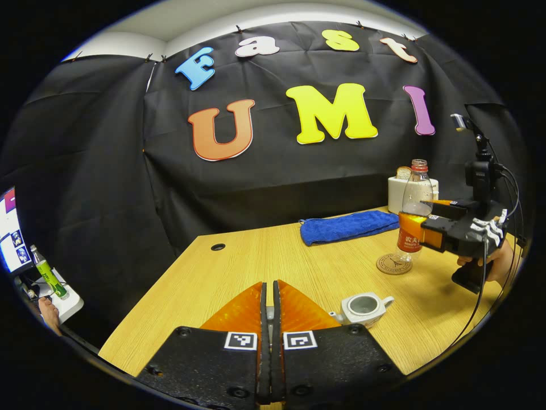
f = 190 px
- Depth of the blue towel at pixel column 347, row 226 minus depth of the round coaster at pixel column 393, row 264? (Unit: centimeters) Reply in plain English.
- The distance from the camera to the blue towel at pixel column 347, row 226 minus the distance to the round coaster at pixel column 393, row 264 comes out to 22.9cm.
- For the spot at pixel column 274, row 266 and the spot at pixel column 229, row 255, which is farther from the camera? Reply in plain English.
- Between the spot at pixel column 274, row 266 and the spot at pixel column 229, row 255, the more distant from the lens is the spot at pixel column 229, row 255.
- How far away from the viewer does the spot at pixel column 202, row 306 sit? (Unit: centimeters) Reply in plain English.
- The depth at the spot at pixel column 202, row 306 is 29.6cm.
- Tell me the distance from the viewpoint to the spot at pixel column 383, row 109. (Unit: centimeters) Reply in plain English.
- The spot at pixel column 383, row 109 lies at roughly 58.6cm from the camera.
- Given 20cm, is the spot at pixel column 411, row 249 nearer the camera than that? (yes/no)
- No.
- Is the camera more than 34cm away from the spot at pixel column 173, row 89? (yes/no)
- Yes.
